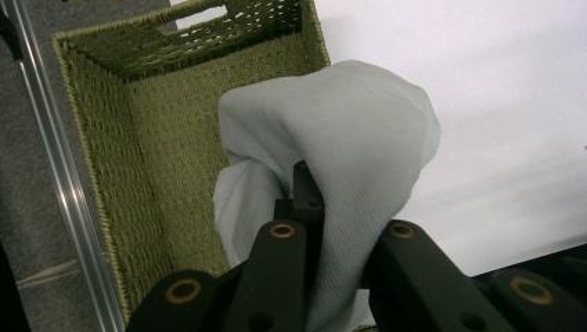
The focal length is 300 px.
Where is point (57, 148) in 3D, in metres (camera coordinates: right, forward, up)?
(-0.886, 1.118, 0.066)

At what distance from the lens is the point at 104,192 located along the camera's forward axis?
29.9 cm

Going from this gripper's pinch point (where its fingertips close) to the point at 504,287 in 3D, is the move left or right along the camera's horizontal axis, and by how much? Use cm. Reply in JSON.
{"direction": "right", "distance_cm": 3.1}

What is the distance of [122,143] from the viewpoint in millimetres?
359

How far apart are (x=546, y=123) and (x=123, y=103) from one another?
0.562 m

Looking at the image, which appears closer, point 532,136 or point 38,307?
point 532,136

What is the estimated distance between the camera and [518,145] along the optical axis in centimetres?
40.3

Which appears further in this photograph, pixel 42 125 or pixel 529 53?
pixel 42 125

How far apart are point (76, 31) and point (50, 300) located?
1.260 meters

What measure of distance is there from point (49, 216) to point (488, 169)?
1.398 metres

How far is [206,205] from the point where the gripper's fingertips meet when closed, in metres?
0.318

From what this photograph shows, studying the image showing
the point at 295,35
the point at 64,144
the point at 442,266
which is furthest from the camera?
the point at 64,144

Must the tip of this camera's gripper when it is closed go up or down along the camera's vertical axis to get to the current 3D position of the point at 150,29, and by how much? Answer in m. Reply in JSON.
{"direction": "up", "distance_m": 0.155}

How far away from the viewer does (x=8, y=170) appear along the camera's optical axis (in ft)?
3.693

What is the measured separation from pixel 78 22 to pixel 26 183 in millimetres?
631

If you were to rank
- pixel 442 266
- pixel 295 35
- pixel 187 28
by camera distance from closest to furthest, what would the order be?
pixel 442 266 → pixel 187 28 → pixel 295 35

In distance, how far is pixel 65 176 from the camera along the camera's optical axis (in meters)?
1.116

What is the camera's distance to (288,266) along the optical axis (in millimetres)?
62

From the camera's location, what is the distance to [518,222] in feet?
1.324

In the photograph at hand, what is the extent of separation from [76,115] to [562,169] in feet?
1.932

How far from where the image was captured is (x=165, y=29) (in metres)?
0.406

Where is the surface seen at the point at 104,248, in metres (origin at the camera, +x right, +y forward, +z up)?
(-0.710, 1.119, -0.308)

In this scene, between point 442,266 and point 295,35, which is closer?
point 442,266

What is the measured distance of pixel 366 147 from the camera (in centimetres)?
8.6

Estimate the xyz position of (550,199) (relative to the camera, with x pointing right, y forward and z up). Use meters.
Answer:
(0.347, 0.403, -0.046)

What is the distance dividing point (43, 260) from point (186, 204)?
1121 mm

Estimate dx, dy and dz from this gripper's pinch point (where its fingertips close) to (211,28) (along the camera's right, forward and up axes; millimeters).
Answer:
(-107, 239, 170)
